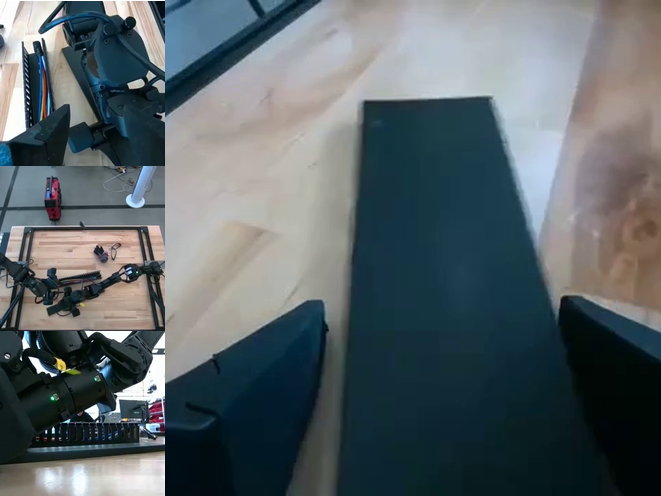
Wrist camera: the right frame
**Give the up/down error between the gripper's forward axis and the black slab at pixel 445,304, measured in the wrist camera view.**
up 7 millimetres

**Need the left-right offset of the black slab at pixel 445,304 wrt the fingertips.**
left 4 millimetres

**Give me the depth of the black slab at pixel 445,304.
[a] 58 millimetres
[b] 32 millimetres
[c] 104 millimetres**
c

